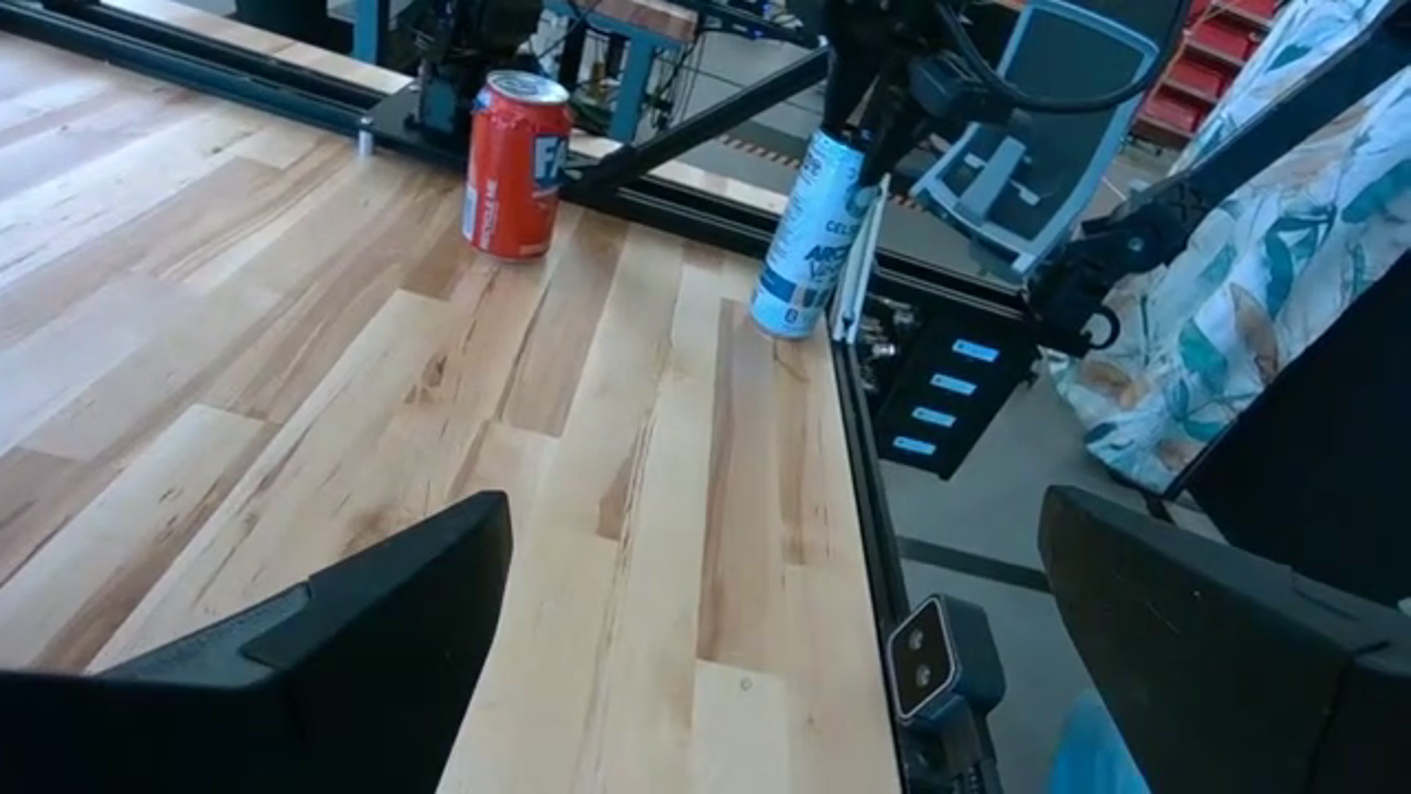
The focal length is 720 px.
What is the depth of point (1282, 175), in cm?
191.6
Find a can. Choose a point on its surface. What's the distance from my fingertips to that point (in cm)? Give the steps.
Where the fingertips would meet: pixel (776, 527), depth ≈ 11.0 cm
Can: pixel (521, 122), depth ≈ 47.2 cm
Ahead = object depth − fingertip depth = 47.2 − 11.0 = 36.2 cm
Right of the fingertips ≈ -13.6 cm
Down from the fingertips ≈ -20.5 cm
Total distance = √(ahead² + right² + down²) = √(36.2² + (-13.6)² + (-20.5)²) = 43.8 cm
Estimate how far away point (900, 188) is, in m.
2.704
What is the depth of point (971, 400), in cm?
74.8
